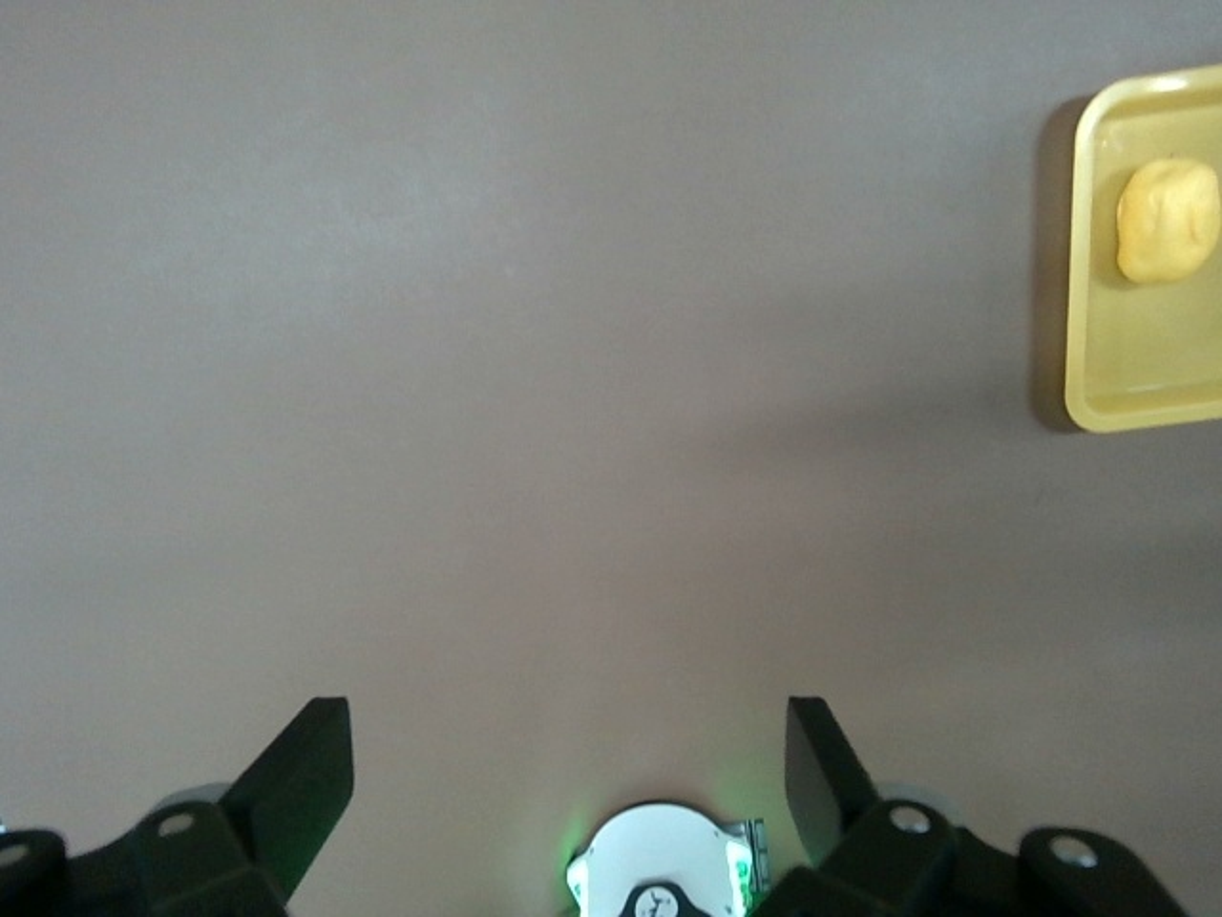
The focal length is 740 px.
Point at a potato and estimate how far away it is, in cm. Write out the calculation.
Pixel: (1167, 214)
Opposite edges: (1169, 159), (1169, 281)
Size in pixels = 281 - 159 = 122 px
Real size ≈ 8.9 cm
Distance from the camera = focal length · real size / size in pixels = 740 · 8.9 / 122 = 54.0 cm
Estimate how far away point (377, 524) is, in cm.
65.4
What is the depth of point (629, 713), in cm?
70.2
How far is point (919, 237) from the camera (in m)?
0.58
